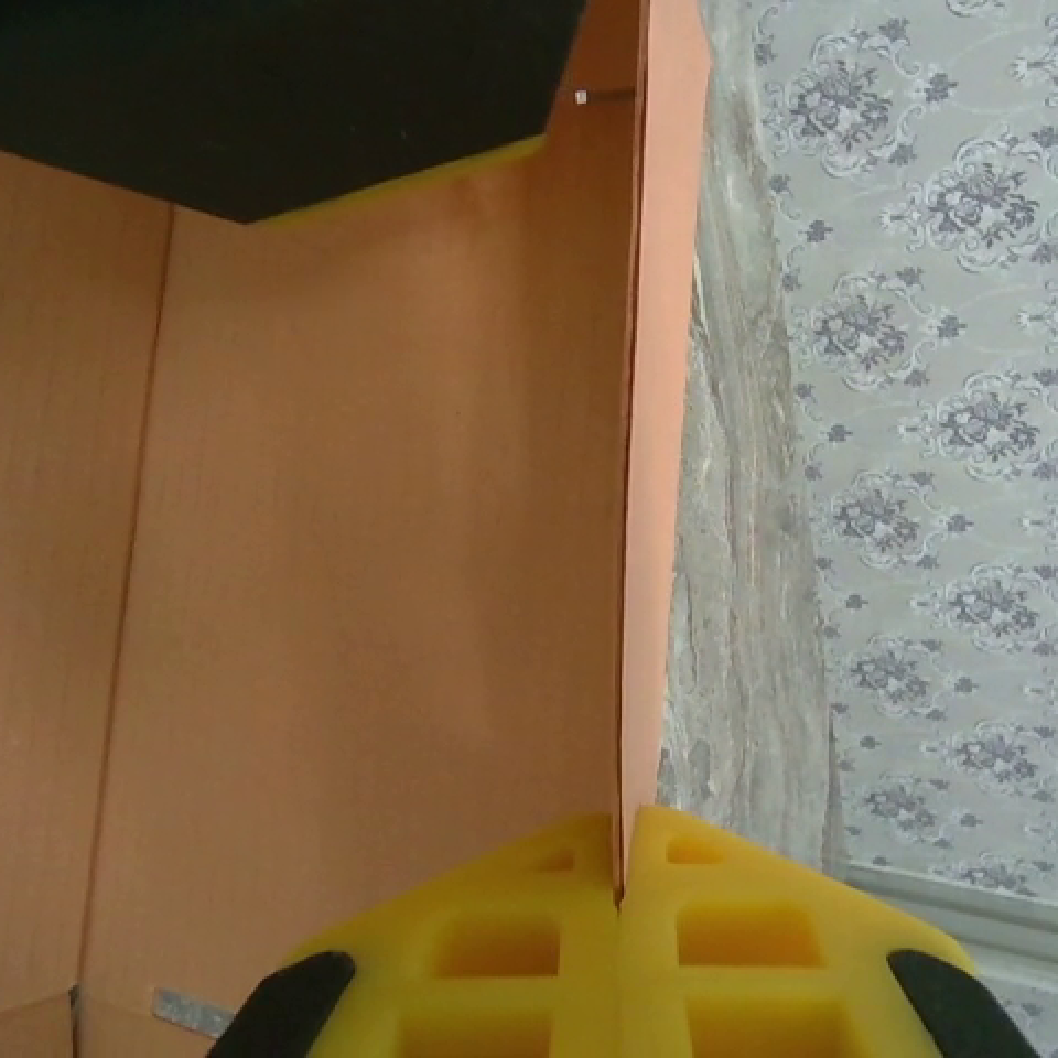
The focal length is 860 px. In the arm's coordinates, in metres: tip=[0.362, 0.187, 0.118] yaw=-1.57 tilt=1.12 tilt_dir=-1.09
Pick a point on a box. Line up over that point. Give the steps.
Box: pixel (287, 512)
Where the gripper would land: (127, 756)
Error right in the image ≈ 0.010 m
Error up in the image ≈ 0.039 m
Image right, in the arm's axes = (cos(yaw), sin(yaw)) = (cos(-1.57), sin(-1.57)) = (0.001, -1.000)
Image up, in the arm's axes = (-sin(yaw), cos(yaw)) = (1.000, 0.001)
Move = error right × image right + error up × image up = 0.010 × (0.001, -1.000) + 0.039 × (1.000, 0.001) = (0.039, -0.010) m
Goal = tip + move = (0.362, 0.187) + (0.039, -0.010) = (0.401, 0.177) m
Length of the move = √(0.039² + (-0.010)²) = 0.040 m
Lined up before moving (within 0.02 m)? 0.040 ≥ 0.02, so no
